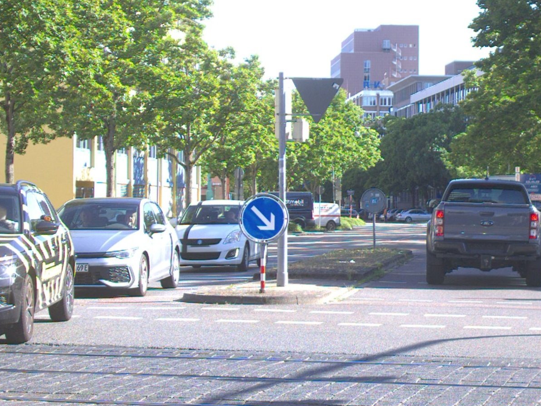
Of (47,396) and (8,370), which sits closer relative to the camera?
(47,396)

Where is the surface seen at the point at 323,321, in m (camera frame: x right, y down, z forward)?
(0.60, 1.34, 17.78)

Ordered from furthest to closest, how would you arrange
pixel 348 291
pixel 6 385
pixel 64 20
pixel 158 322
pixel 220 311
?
1. pixel 64 20
2. pixel 348 291
3. pixel 220 311
4. pixel 158 322
5. pixel 6 385

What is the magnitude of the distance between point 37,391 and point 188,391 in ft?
3.45

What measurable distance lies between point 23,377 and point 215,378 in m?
1.46

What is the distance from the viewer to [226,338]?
1555 cm

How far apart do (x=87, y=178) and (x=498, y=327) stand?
61.2 metres

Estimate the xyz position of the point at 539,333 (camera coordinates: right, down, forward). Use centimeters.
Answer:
(288, 138, 1654)

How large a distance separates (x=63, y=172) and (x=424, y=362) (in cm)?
6523

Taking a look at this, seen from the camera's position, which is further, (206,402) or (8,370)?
(8,370)

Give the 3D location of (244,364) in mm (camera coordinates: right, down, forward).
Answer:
(-219, 1329, 12894)

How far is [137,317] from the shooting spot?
18.0 m

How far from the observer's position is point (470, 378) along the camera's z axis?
468 inches

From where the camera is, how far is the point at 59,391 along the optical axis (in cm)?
1089

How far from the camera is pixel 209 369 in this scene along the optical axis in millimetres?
12335

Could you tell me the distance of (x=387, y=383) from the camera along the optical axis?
38.3ft

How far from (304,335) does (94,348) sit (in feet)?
8.05

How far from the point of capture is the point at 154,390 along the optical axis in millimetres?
10895

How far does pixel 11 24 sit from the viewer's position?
39.4 meters

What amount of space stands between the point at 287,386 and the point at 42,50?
113 feet

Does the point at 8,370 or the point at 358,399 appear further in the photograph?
the point at 8,370

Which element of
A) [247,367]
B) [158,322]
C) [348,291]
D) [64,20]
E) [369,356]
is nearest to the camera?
[247,367]

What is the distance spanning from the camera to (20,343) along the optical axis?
14429 mm
